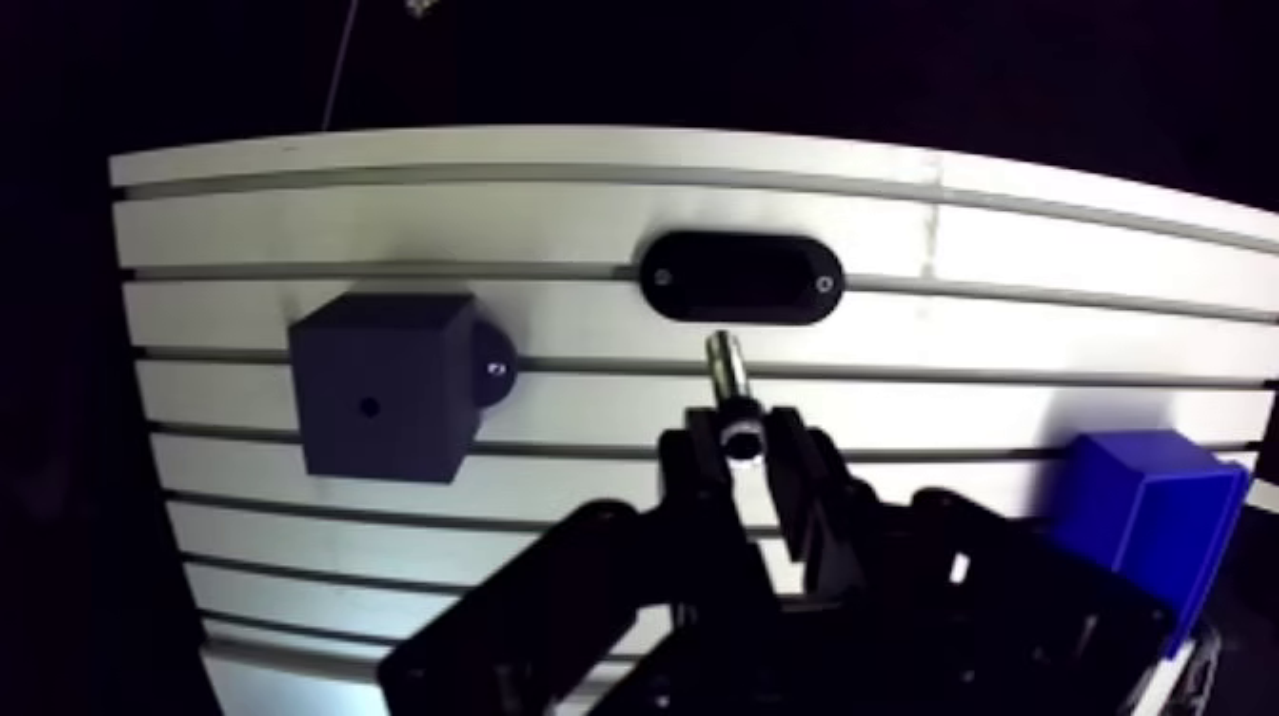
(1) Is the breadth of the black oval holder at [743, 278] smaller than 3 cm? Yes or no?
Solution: No
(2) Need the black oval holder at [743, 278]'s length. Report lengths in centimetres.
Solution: It comes to about 10.4 cm.
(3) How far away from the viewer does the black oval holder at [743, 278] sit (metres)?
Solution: Depth: 0.352 m.
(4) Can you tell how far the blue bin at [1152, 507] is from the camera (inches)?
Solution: I'd say 15.7 in.
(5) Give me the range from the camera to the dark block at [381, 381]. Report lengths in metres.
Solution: Approximately 0.314 m.
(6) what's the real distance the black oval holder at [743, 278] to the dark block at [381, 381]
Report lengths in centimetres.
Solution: Around 17.8 cm, point to point.
